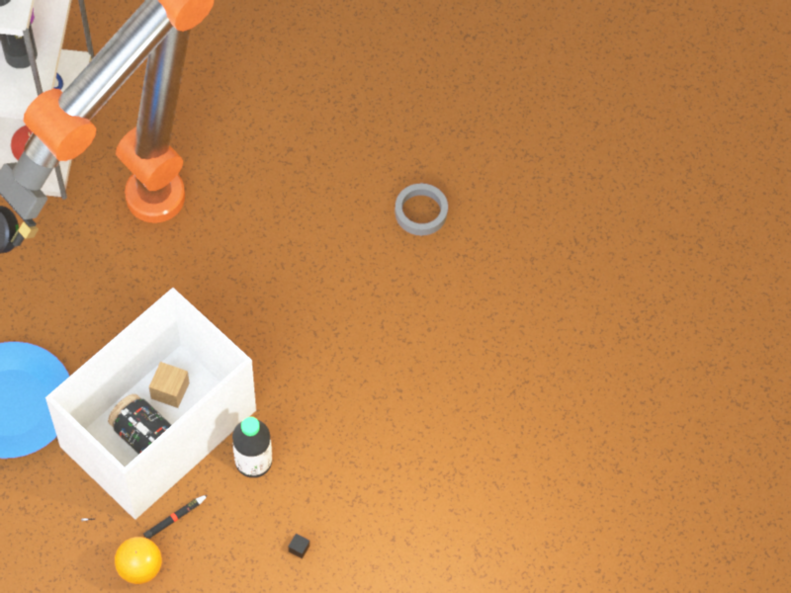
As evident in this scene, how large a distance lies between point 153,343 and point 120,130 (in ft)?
1.713

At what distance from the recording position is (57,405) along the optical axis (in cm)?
385.3

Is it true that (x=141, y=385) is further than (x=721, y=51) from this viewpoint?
No

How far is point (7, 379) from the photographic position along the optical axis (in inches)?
161.77

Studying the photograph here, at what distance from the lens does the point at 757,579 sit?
396.9cm

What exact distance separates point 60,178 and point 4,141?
18.1 centimetres

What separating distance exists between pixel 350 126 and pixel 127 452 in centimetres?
80.0

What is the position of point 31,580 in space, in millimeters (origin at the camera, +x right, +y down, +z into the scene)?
(-643, 502, 3941)

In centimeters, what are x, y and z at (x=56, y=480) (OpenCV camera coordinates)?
(-61.1, 33.3, 402.6)

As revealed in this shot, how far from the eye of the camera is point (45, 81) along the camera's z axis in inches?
159.47

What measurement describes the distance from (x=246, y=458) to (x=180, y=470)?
135 mm

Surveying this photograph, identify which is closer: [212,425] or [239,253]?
[212,425]

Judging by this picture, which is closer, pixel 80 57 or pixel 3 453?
pixel 3 453

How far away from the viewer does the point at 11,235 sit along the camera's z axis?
3.913 m

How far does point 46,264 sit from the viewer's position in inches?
166.15

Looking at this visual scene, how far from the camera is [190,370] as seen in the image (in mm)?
4125

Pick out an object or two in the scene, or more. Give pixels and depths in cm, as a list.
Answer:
- bottle [252,448]: 392.6 cm

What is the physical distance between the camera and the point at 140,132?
13.310ft
